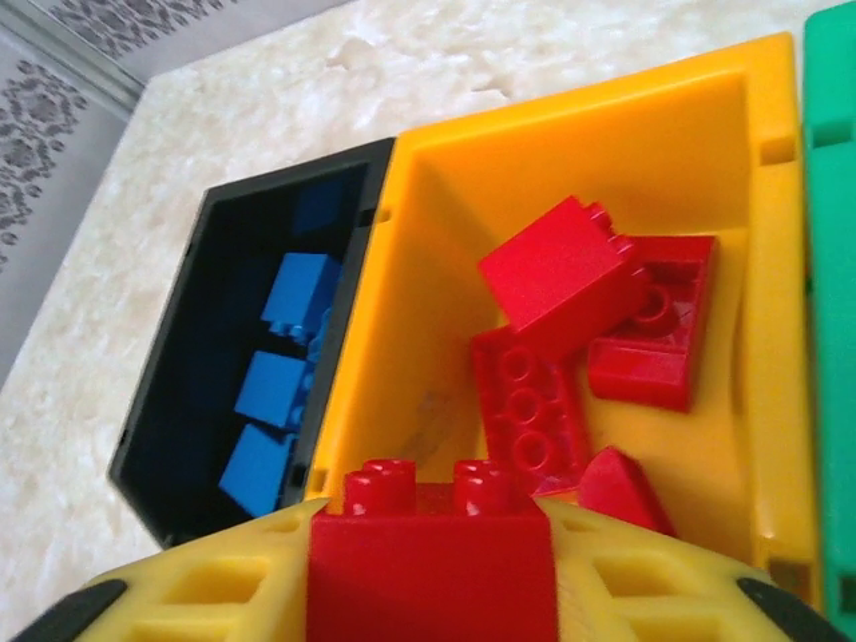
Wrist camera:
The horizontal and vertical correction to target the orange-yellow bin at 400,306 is 0.4in left and 0.1in up.
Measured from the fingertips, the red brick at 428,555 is 1.0in away.
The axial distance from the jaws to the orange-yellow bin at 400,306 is 3.7in.
